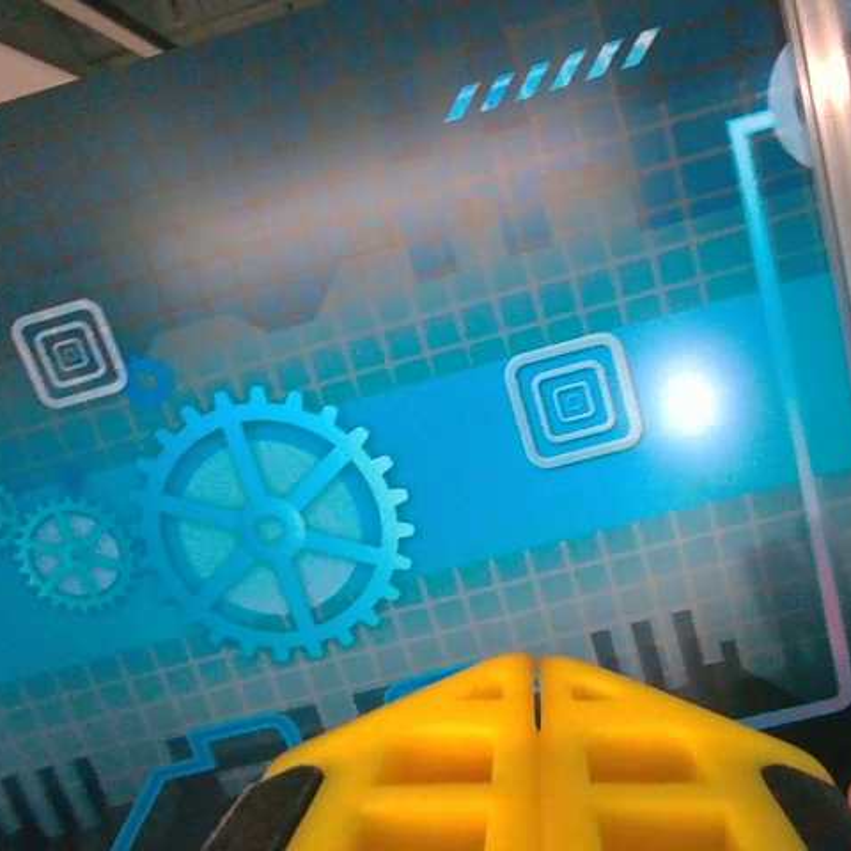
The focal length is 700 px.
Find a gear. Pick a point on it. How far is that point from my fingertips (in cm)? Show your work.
Where the fingertips would meet: pixel (539, 690), depth ≈ 9.3 cm
Gear: pixel (272, 530), depth ≈ 69.7 cm
Forward = object depth - fingertip depth = 69.7 - 9.3 = 60.4 cm
Right of the fingertips ≈ -26.0 cm
Down from the fingertips ≈ 6.4 cm
Total distance = sqrt(forward^2 + right^2 + down^2) = sqrt(60.4^2 + (-26.0)^2 + 6.4^2) = 66.1 cm
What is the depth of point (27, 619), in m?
0.718
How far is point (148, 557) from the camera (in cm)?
70.4
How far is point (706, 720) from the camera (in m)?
0.072
